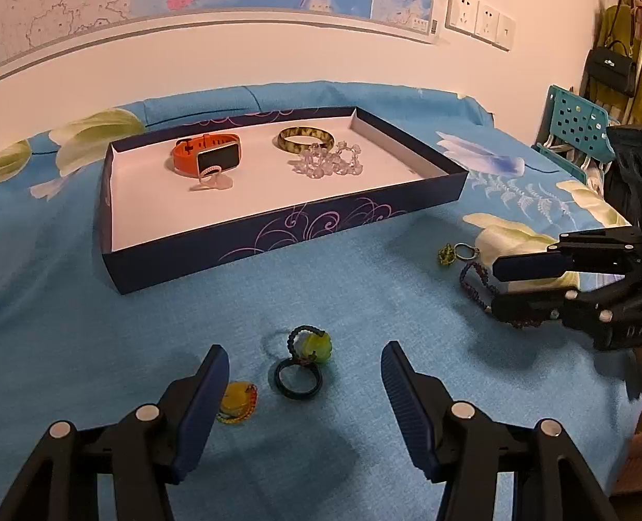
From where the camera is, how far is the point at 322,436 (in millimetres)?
121

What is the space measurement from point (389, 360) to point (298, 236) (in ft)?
0.388

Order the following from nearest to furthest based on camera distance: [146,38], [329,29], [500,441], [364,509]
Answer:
1. [500,441]
2. [364,509]
3. [146,38]
4. [329,29]

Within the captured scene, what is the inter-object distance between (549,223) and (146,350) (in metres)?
0.379

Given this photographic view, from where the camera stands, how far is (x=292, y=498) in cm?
9.9

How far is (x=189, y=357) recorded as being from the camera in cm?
14.0

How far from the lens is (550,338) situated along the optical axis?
172 millimetres

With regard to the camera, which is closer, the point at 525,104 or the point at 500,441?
the point at 500,441

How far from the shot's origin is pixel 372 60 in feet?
1.428

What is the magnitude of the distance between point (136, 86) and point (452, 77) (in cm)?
56.6

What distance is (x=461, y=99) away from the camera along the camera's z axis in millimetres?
558

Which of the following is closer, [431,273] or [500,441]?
[500,441]

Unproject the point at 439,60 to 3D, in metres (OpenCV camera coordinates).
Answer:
(0.230, -0.378, 0.490)

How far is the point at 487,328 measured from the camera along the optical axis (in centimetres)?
17.5

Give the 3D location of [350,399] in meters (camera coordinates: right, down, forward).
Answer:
(0.014, 0.064, 0.136)

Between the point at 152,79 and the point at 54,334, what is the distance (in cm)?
32.2

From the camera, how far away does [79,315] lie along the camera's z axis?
14.3cm

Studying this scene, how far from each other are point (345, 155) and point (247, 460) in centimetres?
29.2

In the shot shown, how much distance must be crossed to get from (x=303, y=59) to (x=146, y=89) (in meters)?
0.218

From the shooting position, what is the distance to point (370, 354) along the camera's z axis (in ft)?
0.511

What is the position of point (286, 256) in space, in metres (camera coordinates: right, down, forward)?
(-0.022, -0.003, 0.201)

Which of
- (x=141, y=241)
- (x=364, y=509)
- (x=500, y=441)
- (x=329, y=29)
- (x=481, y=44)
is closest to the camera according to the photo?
(x=500, y=441)

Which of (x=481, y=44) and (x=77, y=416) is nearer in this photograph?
(x=77, y=416)
